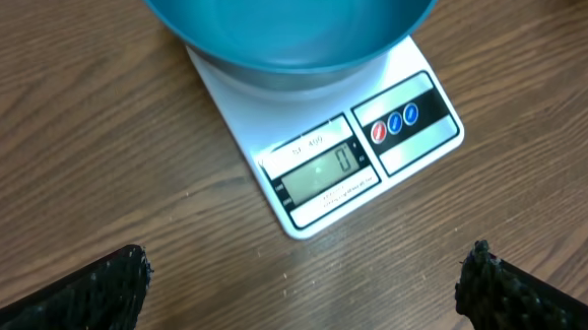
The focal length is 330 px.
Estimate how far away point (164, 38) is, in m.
0.25
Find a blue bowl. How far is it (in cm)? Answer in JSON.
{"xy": [273, 18], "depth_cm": 22.5}
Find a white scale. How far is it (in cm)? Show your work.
Position in the image: (336, 140)
Edge pixels: (241, 147), (418, 50)
Span in the image = √((418 - 241)² + (147 - 50)²) = 202 px
Real span ≈ 14.9 cm
Distance = focal length × real span / span in the image = 330 × 14.9 / 202 = 24.3 cm
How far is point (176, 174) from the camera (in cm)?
23.1
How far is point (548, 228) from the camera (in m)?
0.25
